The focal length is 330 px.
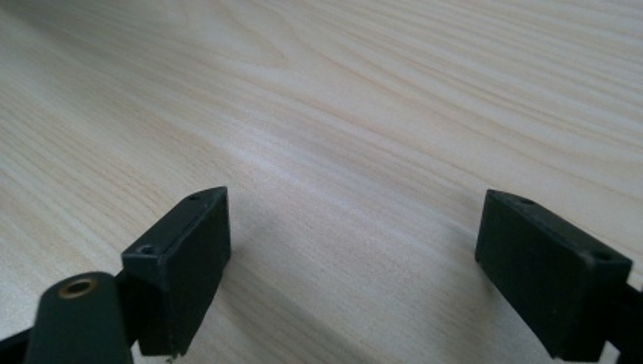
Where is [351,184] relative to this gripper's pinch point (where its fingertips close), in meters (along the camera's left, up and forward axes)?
(-0.002, 0.006, 0.004)

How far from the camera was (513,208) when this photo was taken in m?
0.076

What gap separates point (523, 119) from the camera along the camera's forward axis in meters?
0.131

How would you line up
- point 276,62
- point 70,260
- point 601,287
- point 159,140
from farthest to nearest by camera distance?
point 276,62 > point 159,140 > point 70,260 > point 601,287

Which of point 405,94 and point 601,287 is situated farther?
point 405,94

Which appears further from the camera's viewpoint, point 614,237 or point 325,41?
point 325,41

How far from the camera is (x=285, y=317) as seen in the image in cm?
9.5

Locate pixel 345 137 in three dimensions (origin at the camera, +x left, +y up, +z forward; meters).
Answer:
(-0.009, 0.017, 0.126)

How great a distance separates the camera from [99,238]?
0.349ft

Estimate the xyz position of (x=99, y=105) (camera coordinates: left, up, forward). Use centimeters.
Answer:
(9.1, 3.1, 13.4)

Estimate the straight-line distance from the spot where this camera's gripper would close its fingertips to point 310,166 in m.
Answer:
0.019

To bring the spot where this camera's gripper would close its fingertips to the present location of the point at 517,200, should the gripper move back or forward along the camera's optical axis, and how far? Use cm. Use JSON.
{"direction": "back", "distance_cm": 3.2}

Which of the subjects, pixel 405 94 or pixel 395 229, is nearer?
pixel 395 229

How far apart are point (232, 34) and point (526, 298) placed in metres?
0.155

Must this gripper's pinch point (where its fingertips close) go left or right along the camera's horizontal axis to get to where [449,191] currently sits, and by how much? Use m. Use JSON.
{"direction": "right", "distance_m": 0.036}

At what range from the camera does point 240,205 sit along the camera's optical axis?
11.2 centimetres

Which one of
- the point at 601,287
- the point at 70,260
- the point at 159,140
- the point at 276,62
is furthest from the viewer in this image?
the point at 276,62

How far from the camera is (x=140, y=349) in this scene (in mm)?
63

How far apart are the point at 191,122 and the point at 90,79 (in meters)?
0.055

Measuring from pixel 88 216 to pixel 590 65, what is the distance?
21.1 centimetres

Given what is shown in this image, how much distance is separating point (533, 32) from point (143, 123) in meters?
0.181

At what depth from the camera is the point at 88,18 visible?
162mm

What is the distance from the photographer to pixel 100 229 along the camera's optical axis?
0.108 metres

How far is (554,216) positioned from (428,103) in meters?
0.073

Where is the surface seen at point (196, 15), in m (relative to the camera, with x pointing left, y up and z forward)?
(0.062, 0.083, 0.163)

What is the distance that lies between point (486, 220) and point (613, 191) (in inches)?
2.62

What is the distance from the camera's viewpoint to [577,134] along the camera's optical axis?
0.416 feet
